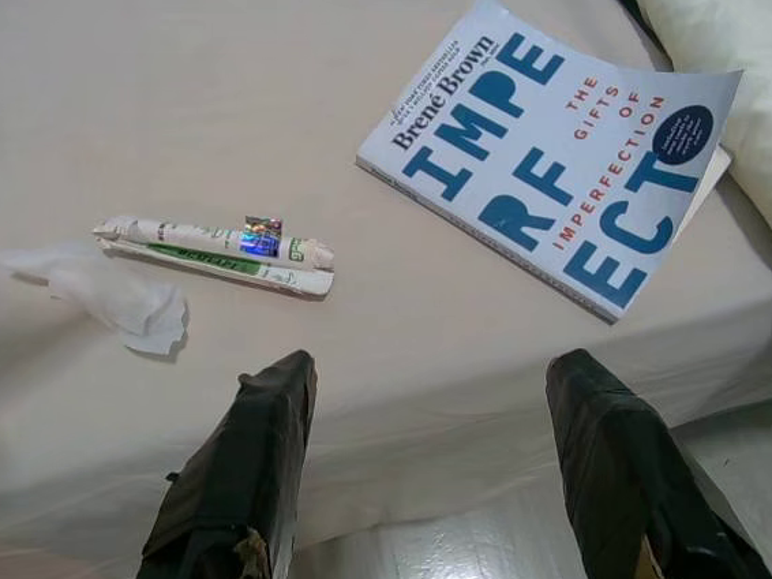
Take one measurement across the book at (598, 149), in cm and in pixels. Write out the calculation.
Physical span ≈ 18.7 cm
Edge pixels: (437, 48), (689, 206)
Span in pixels = √((689 − 437)² + (206 − 48)²) = 297 px
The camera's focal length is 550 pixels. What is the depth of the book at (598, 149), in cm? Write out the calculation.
Depth = focal length × physical span ÷ span in pixels = 550 × 18.7 ÷ 297 = 34.6 cm
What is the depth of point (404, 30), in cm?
41.1
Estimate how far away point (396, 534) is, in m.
0.66
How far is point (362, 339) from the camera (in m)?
0.32
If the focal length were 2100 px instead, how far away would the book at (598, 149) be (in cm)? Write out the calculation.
Depth = focal length × physical span ÷ span in pixels = 2100 × 18.7 ÷ 297 = 132.2 cm
